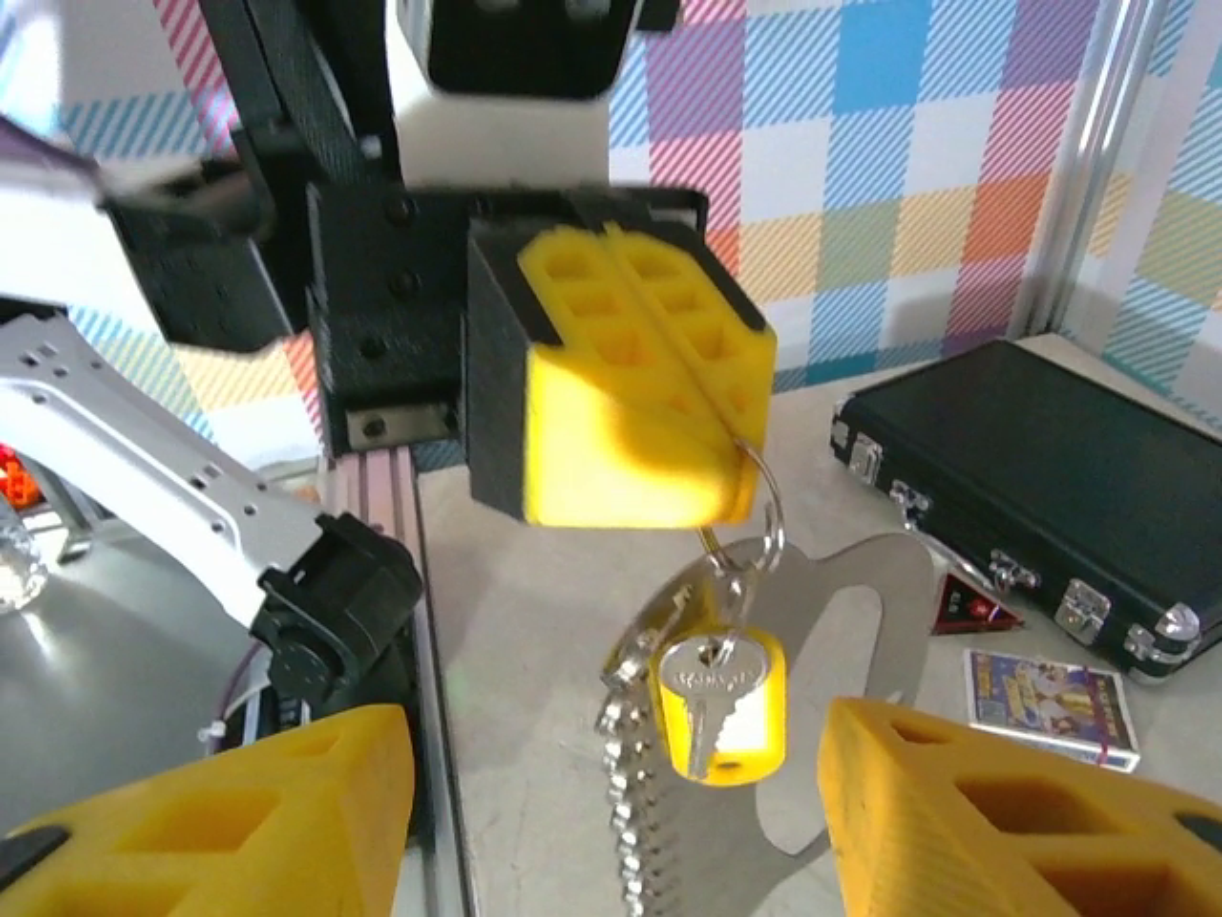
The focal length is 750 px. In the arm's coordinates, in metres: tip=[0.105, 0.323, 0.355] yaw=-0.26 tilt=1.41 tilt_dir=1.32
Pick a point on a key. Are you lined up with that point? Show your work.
Key: at (722, 698)
Where the gripper would land, going straight down: below the picture
Offset right in the picture ≈ 0.016 m
Offset up in the picture ≈ 0.015 m
Picture right, in the arm's axes = (cos(yaw), sin(yaw)) = (cos(-0.26), sin(-0.26)) = (0.966, -0.257)
Picture up, in the arm's axes = (-sin(yaw), cos(yaw)) = (0.257, 0.966)
Move = offset right * picture right + offset up * picture up = 0.016 * (0.966, -0.257) + 0.015 * (0.257, 0.966) = (0.019, 0.010) m
New position = tip + move = (0.105, 0.323) + (0.019, 0.010) = (0.124, 0.333) m
Length of the move = sqrt(0.019^2 + 0.010^2) = 0.021 m
Lined up (within 0.02 m)? 0.021 >= 0.02, so no
